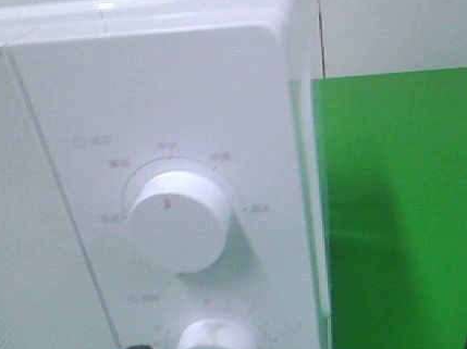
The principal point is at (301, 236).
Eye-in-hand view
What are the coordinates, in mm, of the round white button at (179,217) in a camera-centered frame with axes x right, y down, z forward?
[-44, -6, 196]
